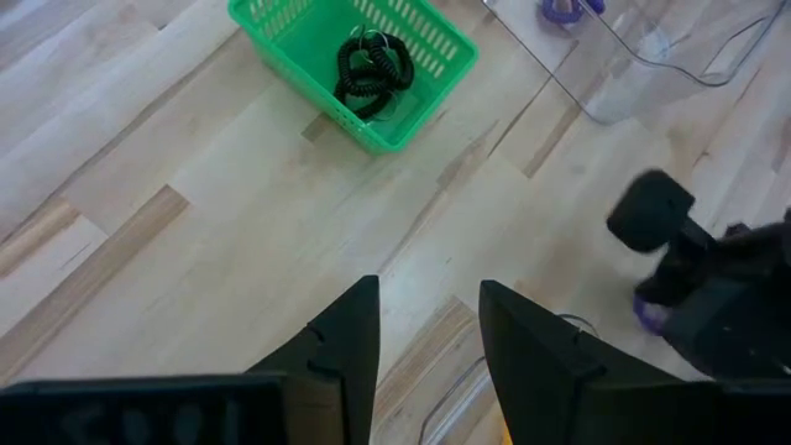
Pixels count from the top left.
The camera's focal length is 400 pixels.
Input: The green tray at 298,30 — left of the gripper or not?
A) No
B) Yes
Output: B)
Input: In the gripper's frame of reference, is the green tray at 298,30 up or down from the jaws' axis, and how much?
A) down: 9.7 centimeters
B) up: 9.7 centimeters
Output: B)
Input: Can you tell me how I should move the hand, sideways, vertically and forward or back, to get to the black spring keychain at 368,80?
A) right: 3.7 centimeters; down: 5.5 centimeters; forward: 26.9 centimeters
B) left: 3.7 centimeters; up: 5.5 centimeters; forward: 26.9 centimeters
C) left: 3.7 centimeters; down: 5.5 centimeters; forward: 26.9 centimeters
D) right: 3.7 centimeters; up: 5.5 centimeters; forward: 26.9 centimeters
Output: B)
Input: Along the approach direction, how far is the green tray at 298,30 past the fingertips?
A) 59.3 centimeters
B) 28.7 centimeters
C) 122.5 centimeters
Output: B)
